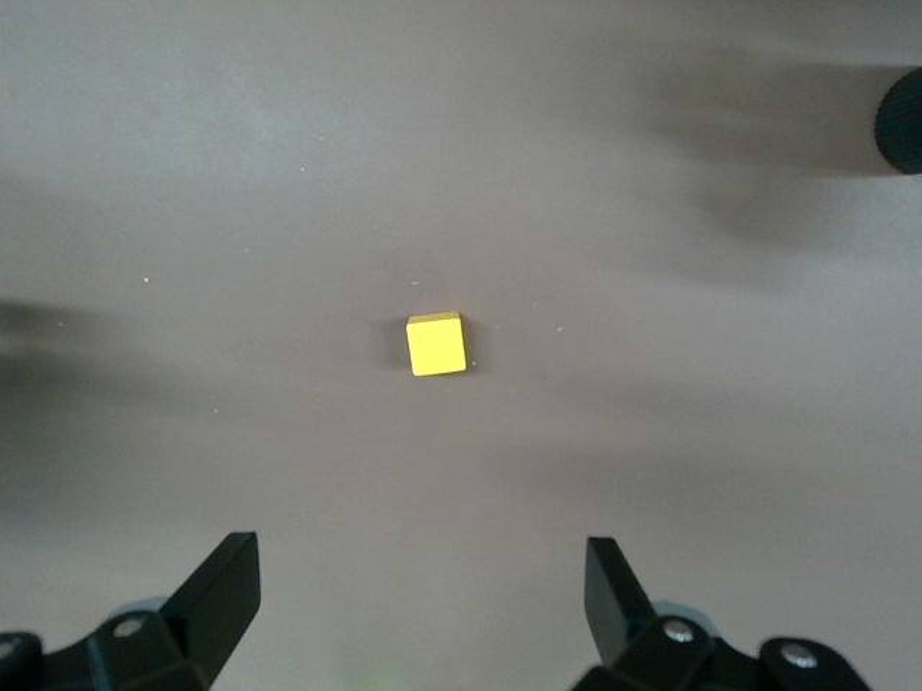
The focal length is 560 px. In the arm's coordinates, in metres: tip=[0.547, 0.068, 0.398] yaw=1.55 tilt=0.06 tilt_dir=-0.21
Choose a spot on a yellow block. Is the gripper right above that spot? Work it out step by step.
Yellow block: pixel (434, 334)
Spot straight below the gripper: (453, 346)
Gap right in the picture ≈ -0.017 m
Gap up in the picture ≈ 0.011 m
Picture right, in the arm's axes = (cos(yaw), sin(yaw)) = (cos(1.55), sin(1.55)) = (0.021, 1.000)
Picture up, in the arm's axes = (-sin(yaw), cos(yaw)) = (-1.000, 0.021)
Move = gap right × picture right + gap up × picture up = -0.017 × (0.021, 1.000) + 0.011 × (-1.000, 0.021) = (-0.011, -0.017) m
New position = tip + move = (0.547, 0.068) + (-0.011, -0.017) = (0.536, 0.051) m
Length of the move = √((-0.011)² + (-0.017)²) = 0.02025 m
Lined up (within 0.02 m)? 0.02025 ≥ 0.02, so no
